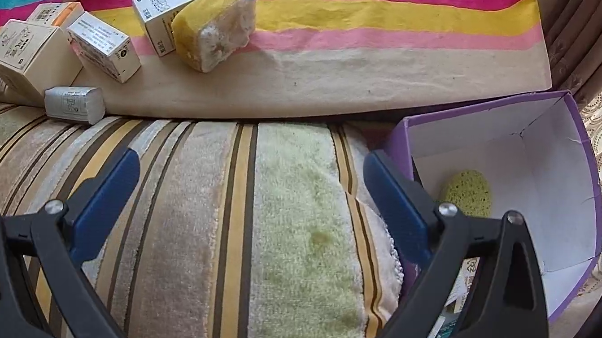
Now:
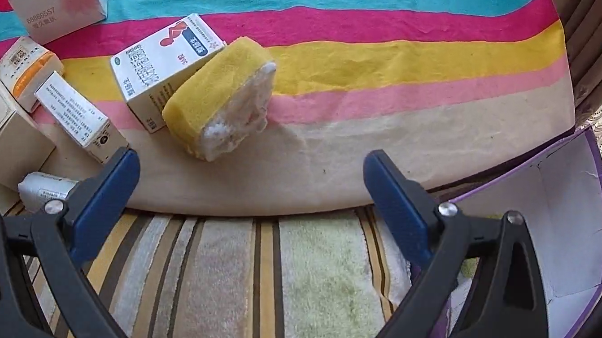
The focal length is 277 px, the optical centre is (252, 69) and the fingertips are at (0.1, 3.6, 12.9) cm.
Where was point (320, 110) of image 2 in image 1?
[295, 42]
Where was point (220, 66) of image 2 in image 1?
out of view
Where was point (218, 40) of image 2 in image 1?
out of view
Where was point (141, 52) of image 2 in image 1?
out of view
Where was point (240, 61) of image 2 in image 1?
out of view
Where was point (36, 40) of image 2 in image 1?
[64, 0]
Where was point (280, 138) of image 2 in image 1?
[260, 59]
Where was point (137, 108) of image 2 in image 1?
[152, 30]
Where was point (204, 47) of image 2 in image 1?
out of view
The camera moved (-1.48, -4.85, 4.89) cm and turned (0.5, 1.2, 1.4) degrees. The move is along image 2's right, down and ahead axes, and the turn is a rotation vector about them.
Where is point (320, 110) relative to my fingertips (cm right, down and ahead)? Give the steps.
In image 1: (295, 42)
Lens distortion: small
Corrected for the turn = (295, 42) rotated by (-0.5, -1.2, -1.4) degrees = (288, 44)
Parallax in y = 44 - 110 = -66 px
Pixels from centre = 44 - 69 = -25 px
Depth = (focal length * move down - pixels from centre * move ahead) / parallax = (277 * (-4.85) - (-25) * 4.89) / (-66) = (-1343.45 - (-122.25)) / (-66) = -1221.2 / (-66) = 18.5 cm
Right of the camera: about 4.7 cm
Down from the camera: about 2.8 cm
From the fingertips = (right, down, depth) - fingertips = (4.7, 2.8, 18.5) - (0.1, 3.6, 12.9) = (4.6, -0.8, 5.6) cm
If I closed now, would that point be between the fingertips? no
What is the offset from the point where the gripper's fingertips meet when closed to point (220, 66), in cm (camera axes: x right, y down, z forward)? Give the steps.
In image 1: out of view, so can't triangulate
Depth: about 13.8 cm
Right of the camera = (x - centre x) * depth / focal length = (220 - 252) * 13.8 / 277 = -1.6 cm
Down from the camera = (y - centre y) * depth / focal length = (66 - 69) * 13.8 / 277 = -0.1 cm
From the fingertips = (right, down, depth) - fingertips = (-1.6, -0.1, 13.8) - (0.1, 3.6, 12.9) = (-1.7, -3.7, 0.9) cm
If I closed now, would that point be between the fingertips? no
